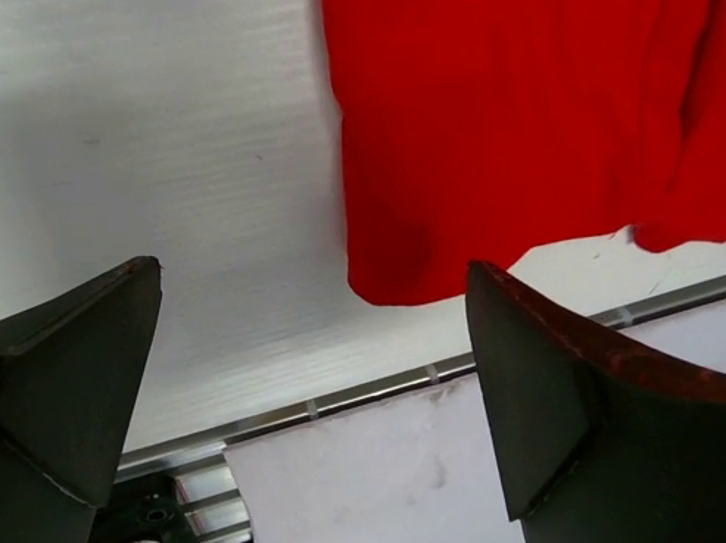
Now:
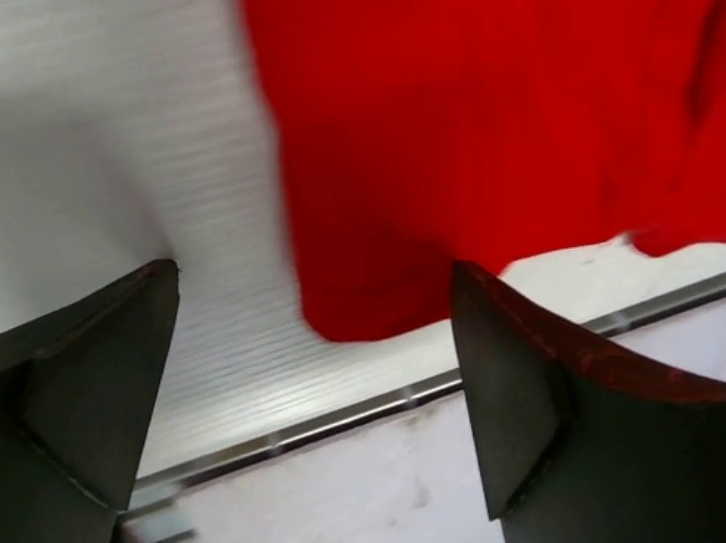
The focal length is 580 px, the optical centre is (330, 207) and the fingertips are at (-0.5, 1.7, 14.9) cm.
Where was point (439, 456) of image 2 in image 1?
[458, 436]
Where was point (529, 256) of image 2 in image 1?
[541, 247]
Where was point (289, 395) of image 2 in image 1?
[330, 363]
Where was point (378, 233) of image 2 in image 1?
[415, 214]
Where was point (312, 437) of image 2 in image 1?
[346, 406]
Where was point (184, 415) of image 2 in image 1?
[235, 376]
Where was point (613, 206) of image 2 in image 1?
[615, 204]
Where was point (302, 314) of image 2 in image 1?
[347, 283]
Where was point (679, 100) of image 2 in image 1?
[672, 113]
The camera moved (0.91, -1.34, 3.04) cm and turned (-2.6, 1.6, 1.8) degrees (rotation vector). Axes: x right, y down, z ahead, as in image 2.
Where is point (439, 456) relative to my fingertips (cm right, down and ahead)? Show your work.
In image 1: (458, 436)
Lens distortion: small
With the camera's turn undone = (458, 436) rotated by (2.6, -1.6, -1.8) degrees = (446, 401)
Disparity in y = 401 - 456 = -55 px
Pixels from centre = 401 - 207 = 194 px
Depth = (focal length · move down - pixels from centre · move ahead) / disparity = (580 · (-1.34) - 194 · 3.04) / (-55) = (-777.2 - 589.76) / (-55) = -1366.96 / (-55) = 24.9 cm
Right of the camera = (x - centre x) · depth / focal length = (439 - 330) · 24.9 / 580 = 4.7 cm
Down from the camera = (y - centre y) · depth / focal length = (456 - 207) · 24.9 / 580 = 10.7 cm
From the fingertips = (right, down, depth) - fingertips = (4.7, 10.7, 24.9) - (-0.5, 1.7, 14.9) = (5.2, 9.0, 10.0) cm
Between the fingers? no
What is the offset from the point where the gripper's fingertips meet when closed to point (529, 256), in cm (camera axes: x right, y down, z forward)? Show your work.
In image 1: (541, 247)
Lens distortion: small
With the camera's turn undone = (541, 247) rotated by (2.6, -1.6, -1.8) degrees = (523, 214)
Disparity in y = 214 - 256 = -42 px
Pixels from centre = 214 - 207 = 7 px
Depth = (focal length · move down - pixels from centre · move ahead) / disparity = (580 · (-1.34) - 7 · 3.04) / (-42) = (-777.2 - 21.28) / (-42) = -798.48 / (-42) = 19.0 cm
Right of the camera = (x - centre x) · depth / focal length = (529 - 330) · 19.0 / 580 = 6.5 cm
Down from the camera = (y - centre y) · depth / focal length = (256 - 207) · 19.0 / 580 = 1.6 cm
From the fingertips = (right, down, depth) - fingertips = (6.5, 1.6, 19.0) - (-0.5, 1.7, 14.9) = (7.0, -0.1, 4.1) cm
Between the fingers? no
